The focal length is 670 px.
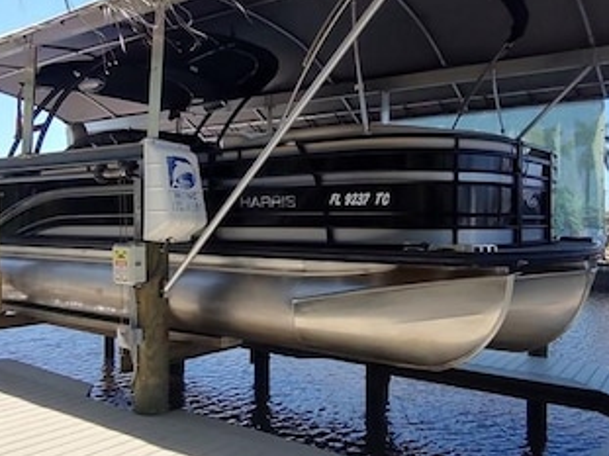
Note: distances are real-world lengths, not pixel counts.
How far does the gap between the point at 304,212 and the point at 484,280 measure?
122 cm

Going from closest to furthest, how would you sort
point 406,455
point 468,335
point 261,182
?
point 468,335 < point 261,182 < point 406,455

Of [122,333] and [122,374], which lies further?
[122,374]

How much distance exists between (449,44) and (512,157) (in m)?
1.42

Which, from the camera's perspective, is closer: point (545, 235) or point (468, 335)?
point (468, 335)

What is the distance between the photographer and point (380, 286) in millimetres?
3541

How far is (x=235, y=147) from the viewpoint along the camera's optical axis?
445 centimetres

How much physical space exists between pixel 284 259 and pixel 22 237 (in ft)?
10.2

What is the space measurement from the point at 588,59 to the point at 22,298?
4.98 m

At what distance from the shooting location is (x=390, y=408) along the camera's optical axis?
628 centimetres

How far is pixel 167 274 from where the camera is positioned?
439cm

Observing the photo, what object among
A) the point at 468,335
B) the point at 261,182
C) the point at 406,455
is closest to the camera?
the point at 468,335

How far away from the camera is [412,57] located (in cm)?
521

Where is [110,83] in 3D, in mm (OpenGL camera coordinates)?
(-1701, 1270, -5924)

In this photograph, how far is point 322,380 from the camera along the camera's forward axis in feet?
24.1

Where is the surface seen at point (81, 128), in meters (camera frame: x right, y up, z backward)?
(-2.20, 0.98, -6.66)

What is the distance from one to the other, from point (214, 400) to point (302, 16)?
3825 mm

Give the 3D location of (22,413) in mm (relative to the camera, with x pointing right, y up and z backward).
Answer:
(-1733, -1145, -4122)

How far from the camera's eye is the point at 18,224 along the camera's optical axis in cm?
602

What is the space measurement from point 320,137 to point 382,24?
4.55 feet

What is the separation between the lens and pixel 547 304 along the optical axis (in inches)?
144

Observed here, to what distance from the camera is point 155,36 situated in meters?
3.68

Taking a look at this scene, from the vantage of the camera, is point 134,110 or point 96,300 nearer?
point 96,300
